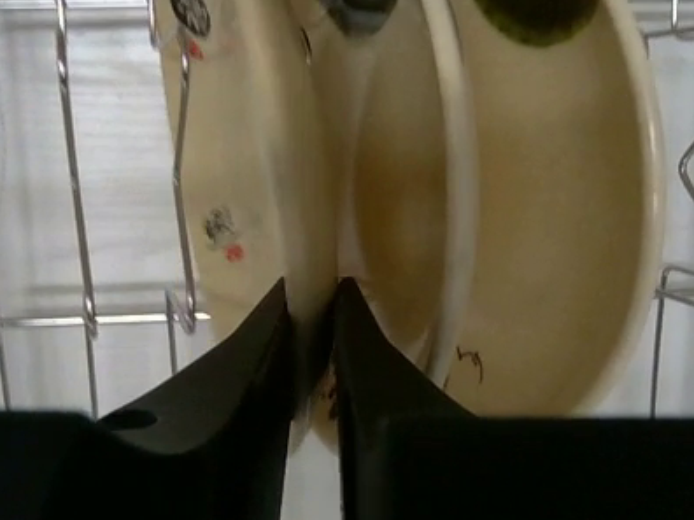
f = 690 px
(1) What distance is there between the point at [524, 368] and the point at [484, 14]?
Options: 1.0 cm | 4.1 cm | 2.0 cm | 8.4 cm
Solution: 8.4 cm
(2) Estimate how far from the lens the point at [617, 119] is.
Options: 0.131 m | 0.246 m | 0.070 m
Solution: 0.131 m
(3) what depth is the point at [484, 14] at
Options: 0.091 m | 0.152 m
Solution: 0.152 m
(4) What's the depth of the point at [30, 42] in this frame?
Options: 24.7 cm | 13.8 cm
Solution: 24.7 cm
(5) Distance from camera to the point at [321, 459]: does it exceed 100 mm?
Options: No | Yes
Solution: Yes
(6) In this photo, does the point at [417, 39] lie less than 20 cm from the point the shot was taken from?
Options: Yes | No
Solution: Yes
